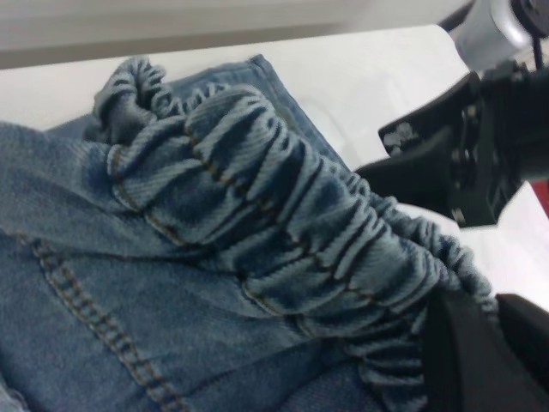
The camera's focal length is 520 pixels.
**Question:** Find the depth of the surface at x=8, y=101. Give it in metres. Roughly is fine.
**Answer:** 0.31 metres

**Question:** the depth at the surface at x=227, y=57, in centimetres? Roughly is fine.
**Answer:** 44 centimetres

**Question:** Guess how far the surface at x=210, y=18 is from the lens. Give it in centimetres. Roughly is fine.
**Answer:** 51 centimetres

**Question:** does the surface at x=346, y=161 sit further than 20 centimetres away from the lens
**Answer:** yes

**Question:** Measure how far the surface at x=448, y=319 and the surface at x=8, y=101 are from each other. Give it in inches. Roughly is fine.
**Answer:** 11 inches

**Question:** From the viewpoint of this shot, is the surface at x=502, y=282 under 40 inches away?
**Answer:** yes

